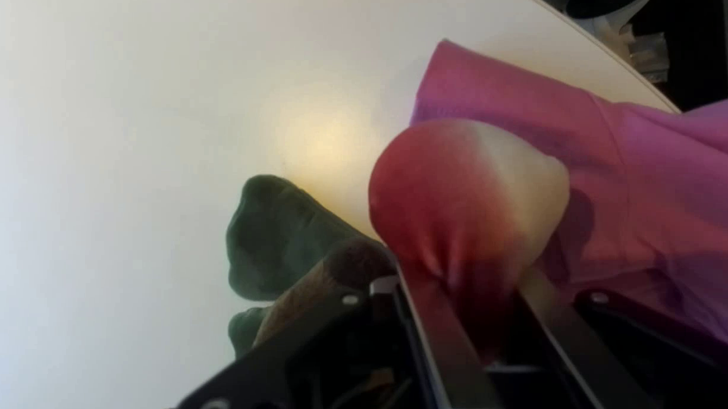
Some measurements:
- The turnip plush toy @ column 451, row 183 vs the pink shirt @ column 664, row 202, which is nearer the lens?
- It looks like the turnip plush toy is nearer.
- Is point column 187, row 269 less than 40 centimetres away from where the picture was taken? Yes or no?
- yes
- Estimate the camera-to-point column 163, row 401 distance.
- Point column 163, row 401 sits about 25.6 centimetres away.
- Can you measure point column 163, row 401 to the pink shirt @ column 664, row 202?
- I get 27.4 centimetres.
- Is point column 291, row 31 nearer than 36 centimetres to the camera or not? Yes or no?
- yes
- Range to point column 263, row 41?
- The depth is 23.5 centimetres.
